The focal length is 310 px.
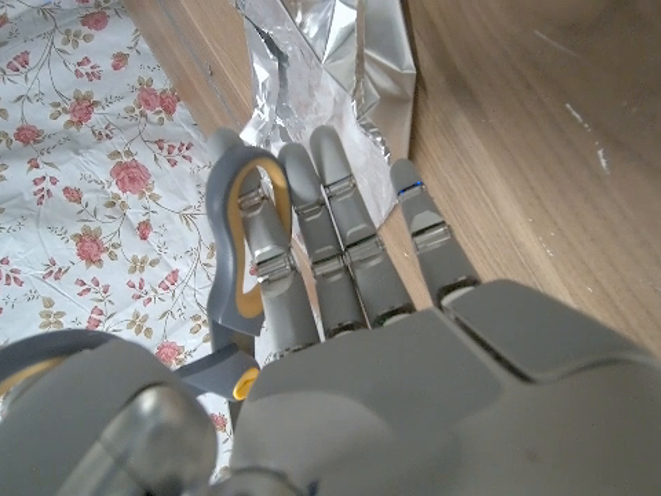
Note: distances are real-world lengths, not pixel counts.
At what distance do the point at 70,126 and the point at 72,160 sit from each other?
0.281ft

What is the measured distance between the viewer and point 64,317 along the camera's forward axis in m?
0.607

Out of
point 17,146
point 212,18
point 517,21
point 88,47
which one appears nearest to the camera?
point 517,21

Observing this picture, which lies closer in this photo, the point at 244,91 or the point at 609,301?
the point at 609,301

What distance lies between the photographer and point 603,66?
0.139 m

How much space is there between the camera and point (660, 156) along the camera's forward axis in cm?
14.0

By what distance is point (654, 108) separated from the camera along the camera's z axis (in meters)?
0.134

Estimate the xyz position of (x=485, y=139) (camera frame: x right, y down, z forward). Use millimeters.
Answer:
(89, -58, 193)

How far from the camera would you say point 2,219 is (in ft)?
1.931

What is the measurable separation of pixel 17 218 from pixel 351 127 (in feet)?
2.525

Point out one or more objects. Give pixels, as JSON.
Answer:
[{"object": "scissors", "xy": [243, 255]}]

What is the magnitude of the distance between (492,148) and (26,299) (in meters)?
0.854

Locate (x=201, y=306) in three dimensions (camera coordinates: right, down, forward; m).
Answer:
(-0.305, 0.127, 0.691)

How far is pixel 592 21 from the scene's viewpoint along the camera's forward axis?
13.4 centimetres

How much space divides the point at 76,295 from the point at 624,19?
0.850 metres

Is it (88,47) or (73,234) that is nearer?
(73,234)

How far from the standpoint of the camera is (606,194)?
161 millimetres

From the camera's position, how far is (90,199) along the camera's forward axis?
657 mm
